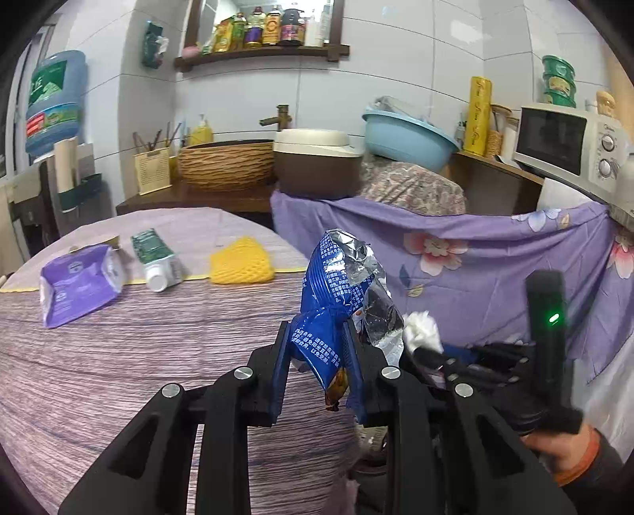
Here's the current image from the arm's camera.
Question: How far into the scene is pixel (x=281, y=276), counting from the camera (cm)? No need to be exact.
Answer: Approximately 33 cm

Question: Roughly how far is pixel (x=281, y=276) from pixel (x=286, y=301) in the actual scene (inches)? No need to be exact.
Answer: Approximately 2 in

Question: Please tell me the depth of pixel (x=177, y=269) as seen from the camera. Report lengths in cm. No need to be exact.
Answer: Approximately 28 cm

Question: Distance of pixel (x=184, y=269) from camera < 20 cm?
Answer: No

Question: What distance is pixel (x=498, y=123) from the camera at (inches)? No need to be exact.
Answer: Approximately 26 in

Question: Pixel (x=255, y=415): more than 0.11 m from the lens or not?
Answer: No

